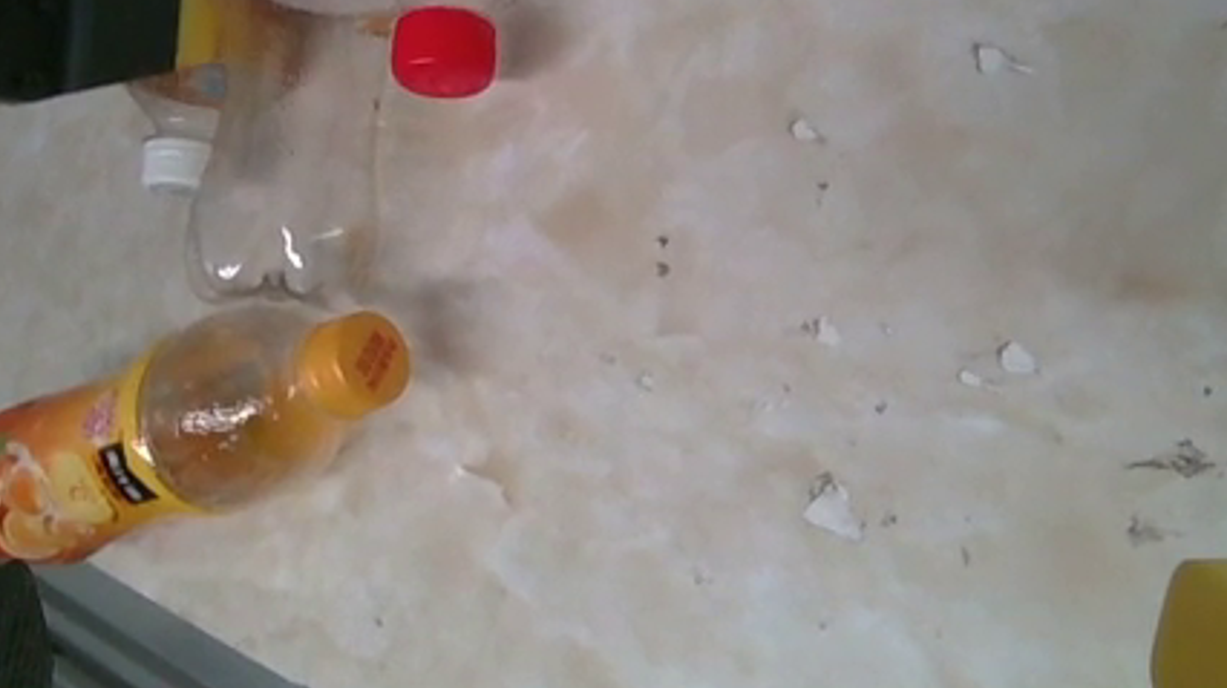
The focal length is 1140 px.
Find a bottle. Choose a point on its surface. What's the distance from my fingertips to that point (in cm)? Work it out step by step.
Where the fingertips would meet: at (601, 618), depth ~ 9.3 cm
Bottle: at (243, 401), depth ~ 34.6 cm
Forward = object depth - fingertip depth = 34.6 - 9.3 = 25.3 cm
Right of the fingertips ~ -10.8 cm
Down from the fingertips ~ 2.9 cm
Total distance = sqrt(forward**2 + right**2 + down**2) = sqrt(25.3**2 + (-10.8)**2 + 2.9**2) = 27.7 cm
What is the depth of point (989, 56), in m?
0.274
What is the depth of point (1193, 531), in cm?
22.4
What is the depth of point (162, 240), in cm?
48.5
